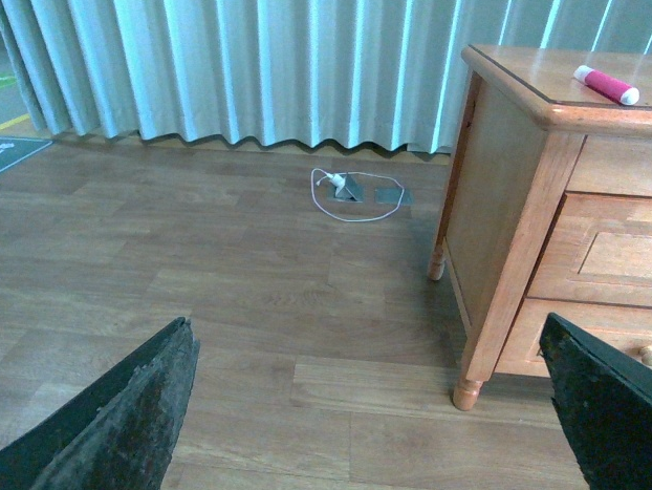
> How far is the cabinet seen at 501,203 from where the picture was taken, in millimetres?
555 millimetres
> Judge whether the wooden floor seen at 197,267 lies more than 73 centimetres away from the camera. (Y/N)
Y
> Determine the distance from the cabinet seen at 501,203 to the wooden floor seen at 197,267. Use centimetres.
74.3 centimetres
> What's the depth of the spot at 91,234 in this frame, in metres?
1.148 metres
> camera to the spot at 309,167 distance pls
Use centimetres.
159.8 centimetres
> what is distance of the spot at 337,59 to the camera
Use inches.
59.8 inches
